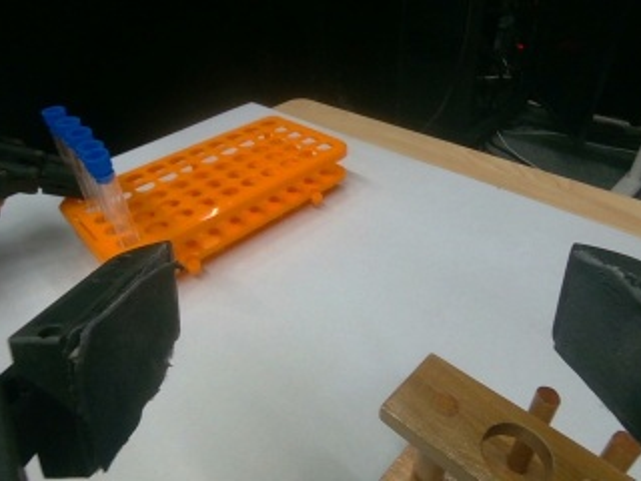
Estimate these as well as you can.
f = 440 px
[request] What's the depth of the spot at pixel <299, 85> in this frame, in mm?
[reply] 1681 mm.
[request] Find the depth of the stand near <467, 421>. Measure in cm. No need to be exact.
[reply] 16 cm.
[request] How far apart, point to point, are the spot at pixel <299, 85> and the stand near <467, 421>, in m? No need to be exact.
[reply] 1.67 m.
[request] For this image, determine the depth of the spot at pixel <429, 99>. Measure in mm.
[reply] 1546 mm.
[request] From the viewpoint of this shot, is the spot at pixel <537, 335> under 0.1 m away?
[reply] Nope.
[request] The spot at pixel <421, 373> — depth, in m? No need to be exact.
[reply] 0.17 m.
